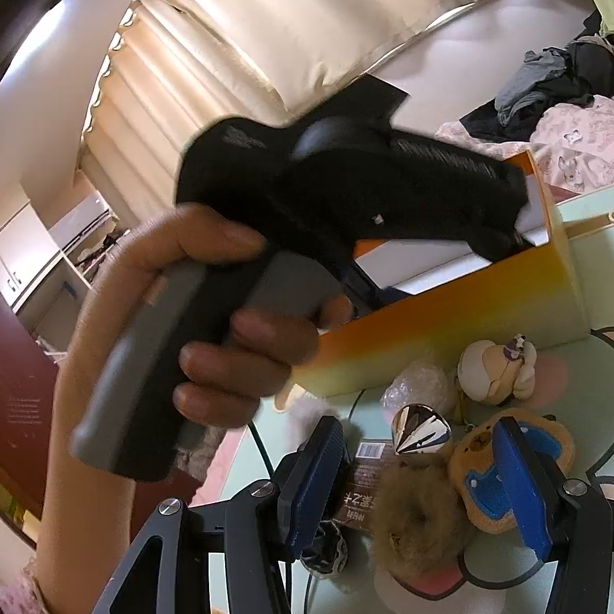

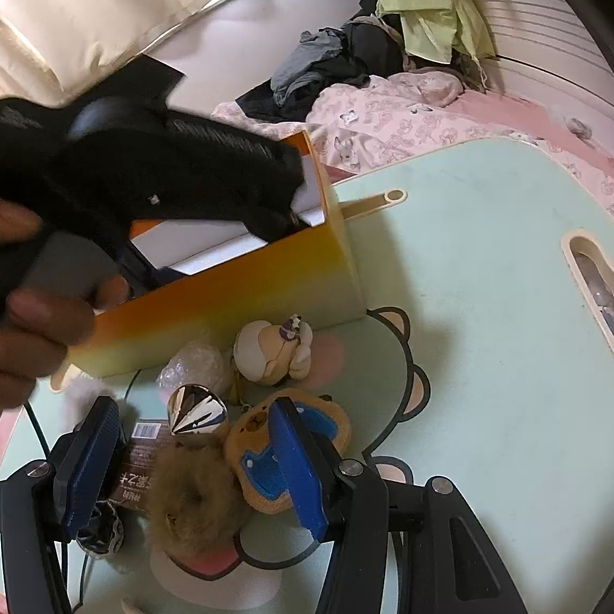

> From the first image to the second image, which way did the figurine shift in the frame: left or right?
Left
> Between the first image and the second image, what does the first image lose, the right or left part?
Right
